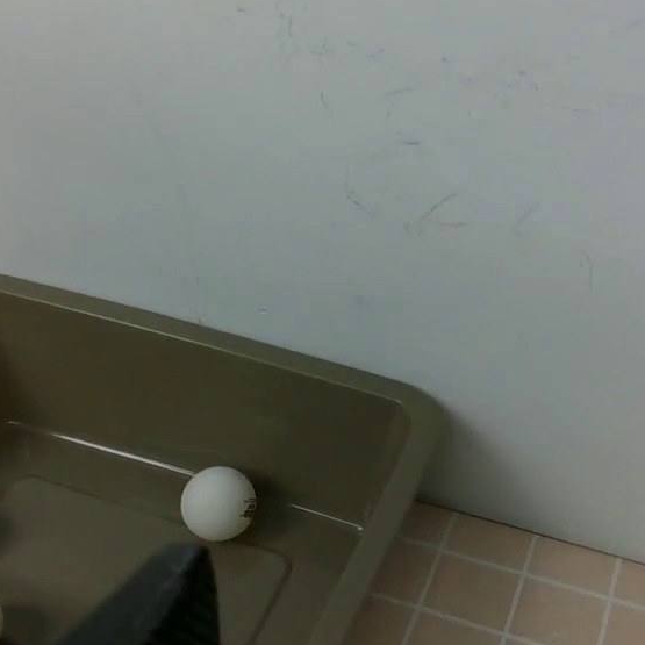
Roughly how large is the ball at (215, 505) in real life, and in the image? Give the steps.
Real size ≈ 4.0 cm
Opposite edges: (191, 530), (244, 477)
Size in pixels = √((244 − 191)² + (530 − 477)²) = 75 px
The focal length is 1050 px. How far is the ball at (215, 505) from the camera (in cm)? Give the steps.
Distance from the camera = focal length × real size / size in pixels = 1050 × 4.0 / 75 = 56.0 cm
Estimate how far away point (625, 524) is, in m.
0.579
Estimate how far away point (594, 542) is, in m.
0.597
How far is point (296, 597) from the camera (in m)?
0.560
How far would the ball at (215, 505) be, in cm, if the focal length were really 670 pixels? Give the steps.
Distance from the camera = focal length × real size / size in pixels = 670 × 4.0 / 75 = 35.7 cm
